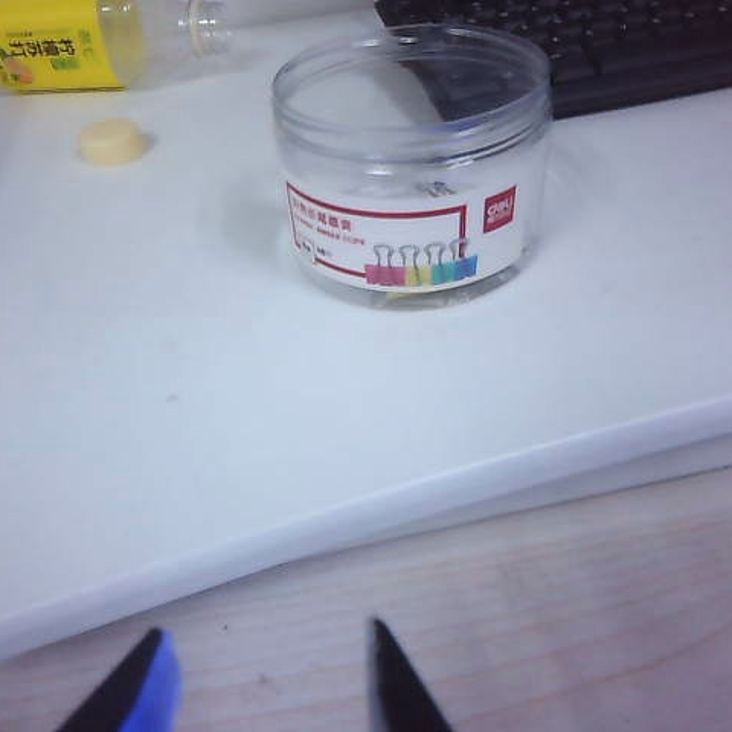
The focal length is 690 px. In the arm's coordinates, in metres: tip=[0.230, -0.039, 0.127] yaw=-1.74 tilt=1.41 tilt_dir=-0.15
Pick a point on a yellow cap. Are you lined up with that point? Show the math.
Yellow cap: at (113, 141)
Spot straight below the gripper: below the image
Error right in the image ≈ -0.118 m
Error up in the image ≈ 0.311 m
Image right, in the arm's axes = (cos(yaw), sin(yaw)) = (cos(-1.74), sin(-1.74)) = (-0.168, -0.986)
Image up, in the arm's axes = (-sin(yaw), cos(yaw)) = (0.986, -0.168)
Move = error right × image right + error up × image up = -0.118 × (-0.168, -0.986) + 0.311 × (0.986, -0.168) = (0.326, 0.064) m
Goal = tip + move = (0.230, -0.039) + (0.326, 0.064) = (0.556, 0.025) m
Distance to move = √(0.326² + 0.064²) = 0.332 m
Lined up (within 0.02 m)? 0.332 ≥ 0.02, so no
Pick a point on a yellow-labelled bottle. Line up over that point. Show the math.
Yellow-labelled bottle: at (67, 37)
Spot straight below the gripper: below the image
Error right in the image ≈ -0.162 m
Error up in the image ≈ 0.407 m
Image right, in the arm's axes = (cos(yaw), sin(yaw)) = (cos(-1.74), sin(-1.74)) = (-0.168, -0.986)
Image up, in the arm's axes = (-sin(yaw), cos(yaw)) = (0.986, -0.168)
Move = error right × image right + error up × image up = -0.162 × (-0.168, -0.986) + 0.407 × (0.986, -0.168) = (0.429, 0.091) m
Goal = tip + move = (0.230, -0.039) + (0.429, 0.091) = (0.659, 0.052) m
Distance to move = √(0.429² + 0.091²) = 0.439 m
Lined up already (within 0.02 m)? 0.439 ≥ 0.02, so no
